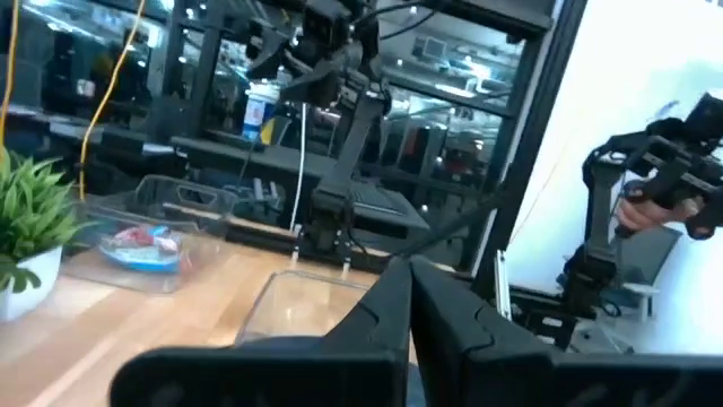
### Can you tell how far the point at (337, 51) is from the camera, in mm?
About 494 millimetres

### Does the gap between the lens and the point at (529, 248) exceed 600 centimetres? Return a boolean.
False

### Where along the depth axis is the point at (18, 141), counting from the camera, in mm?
About 1768 millimetres

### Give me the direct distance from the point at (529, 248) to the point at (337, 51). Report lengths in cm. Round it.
About 321 centimetres

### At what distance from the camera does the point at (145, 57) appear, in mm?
About 3083 millimetres

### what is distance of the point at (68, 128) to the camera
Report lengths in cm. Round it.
About 176 centimetres

